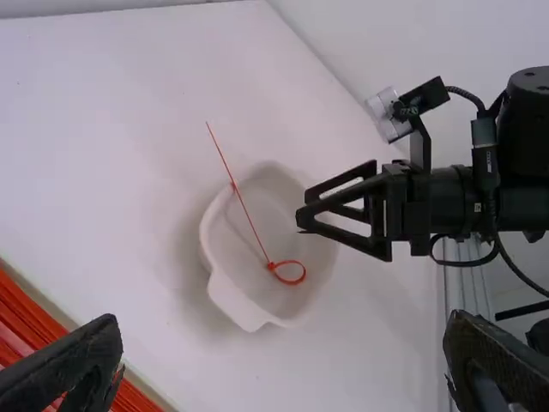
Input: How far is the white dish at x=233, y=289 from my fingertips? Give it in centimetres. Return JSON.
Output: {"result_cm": 19.3}
